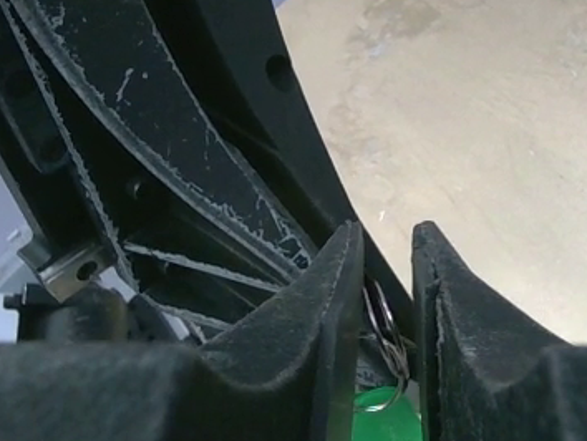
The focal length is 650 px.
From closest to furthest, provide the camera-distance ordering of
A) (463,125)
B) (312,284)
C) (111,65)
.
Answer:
(312,284), (111,65), (463,125)

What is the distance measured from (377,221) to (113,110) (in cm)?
39.3

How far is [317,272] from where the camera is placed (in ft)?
0.365

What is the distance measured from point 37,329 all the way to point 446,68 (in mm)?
363

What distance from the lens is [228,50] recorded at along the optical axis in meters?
0.144

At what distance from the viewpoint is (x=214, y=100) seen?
0.153 meters

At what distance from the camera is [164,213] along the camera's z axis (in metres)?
0.173

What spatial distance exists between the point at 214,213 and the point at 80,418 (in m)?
0.108

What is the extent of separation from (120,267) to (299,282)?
0.293 feet

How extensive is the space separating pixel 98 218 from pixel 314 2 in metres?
0.557

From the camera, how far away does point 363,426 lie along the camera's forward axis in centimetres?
16.0

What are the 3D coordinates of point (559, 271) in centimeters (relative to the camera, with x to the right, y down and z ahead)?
(17.6, 3.4, 41.6)

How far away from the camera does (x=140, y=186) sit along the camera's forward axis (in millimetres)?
163

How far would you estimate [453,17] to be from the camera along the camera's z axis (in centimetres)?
56.1

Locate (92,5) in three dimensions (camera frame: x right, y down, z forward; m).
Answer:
(-0.037, -0.040, 0.125)

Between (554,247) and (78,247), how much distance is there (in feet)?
1.104

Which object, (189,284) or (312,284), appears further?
(189,284)

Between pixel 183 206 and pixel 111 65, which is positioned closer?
pixel 111 65

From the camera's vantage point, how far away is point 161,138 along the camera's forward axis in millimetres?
137

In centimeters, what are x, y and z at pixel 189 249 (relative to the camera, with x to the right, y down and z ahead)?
(-2.5, 0.7, 16.8)

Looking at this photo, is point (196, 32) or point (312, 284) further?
point (196, 32)

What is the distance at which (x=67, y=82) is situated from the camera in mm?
139

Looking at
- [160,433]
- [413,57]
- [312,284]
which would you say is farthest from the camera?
[413,57]
